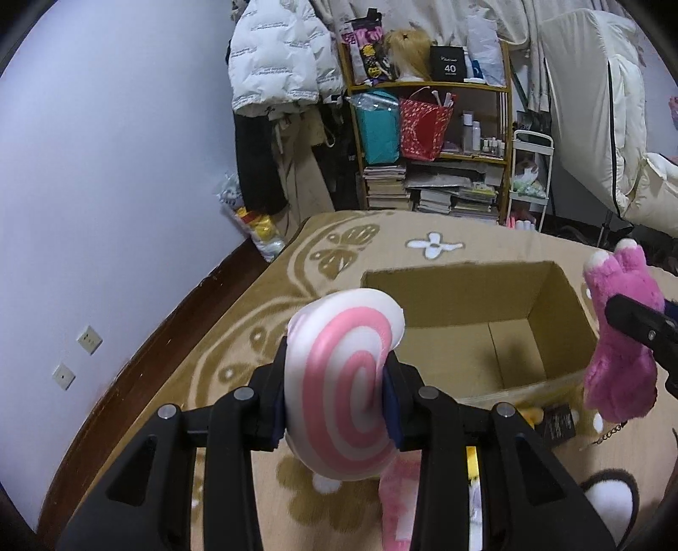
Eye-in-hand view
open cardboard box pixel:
x=475, y=339
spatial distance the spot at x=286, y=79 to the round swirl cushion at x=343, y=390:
91.3 centimeters
